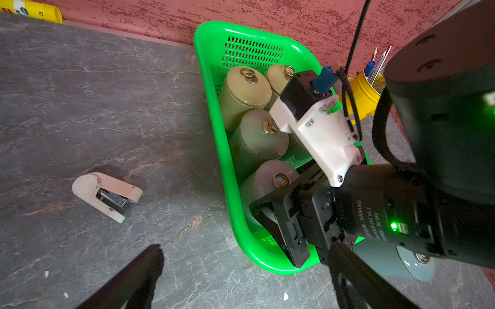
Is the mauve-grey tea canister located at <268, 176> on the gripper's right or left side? right
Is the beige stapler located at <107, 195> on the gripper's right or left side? left
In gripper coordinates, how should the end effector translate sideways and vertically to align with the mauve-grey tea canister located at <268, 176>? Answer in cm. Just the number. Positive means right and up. (2.9, -3.7)
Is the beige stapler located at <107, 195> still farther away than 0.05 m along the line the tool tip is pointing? yep
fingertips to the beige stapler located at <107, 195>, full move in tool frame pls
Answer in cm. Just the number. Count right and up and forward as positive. (-16.9, -5.1, 10.6)
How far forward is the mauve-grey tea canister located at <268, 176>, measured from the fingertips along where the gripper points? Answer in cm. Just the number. 12.3
